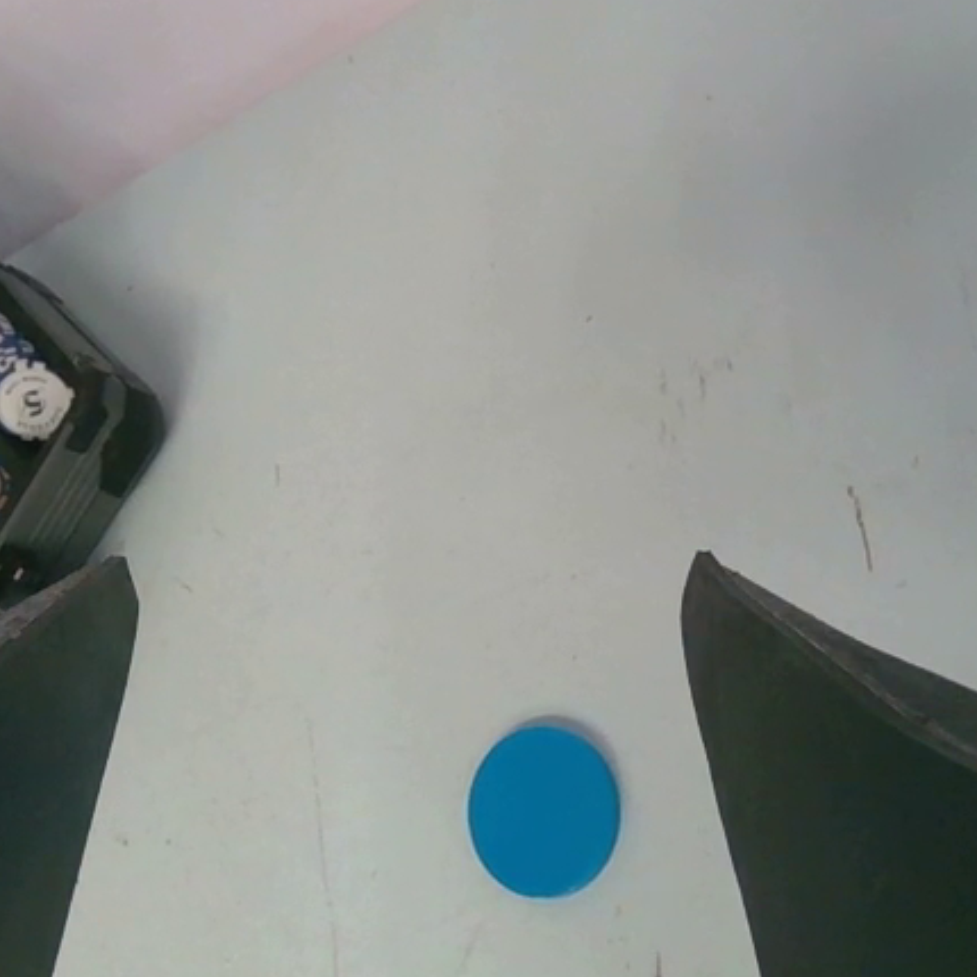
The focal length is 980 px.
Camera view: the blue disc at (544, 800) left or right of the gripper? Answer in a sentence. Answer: For alignment with the blue disc at (544, 800), the direction of travel is right.
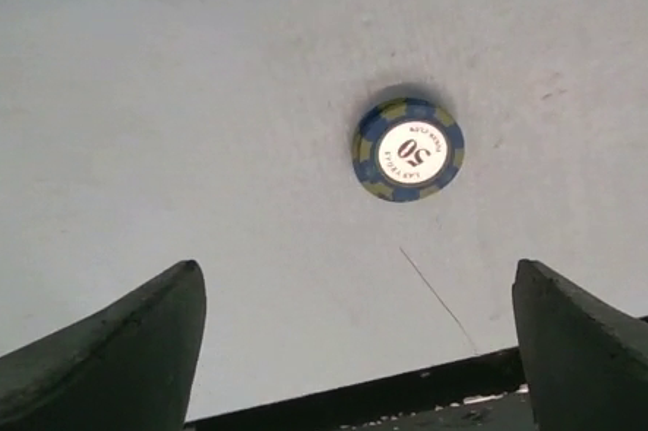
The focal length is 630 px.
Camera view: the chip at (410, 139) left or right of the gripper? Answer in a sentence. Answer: For alignment with the chip at (410, 139), the direction of travel is right.
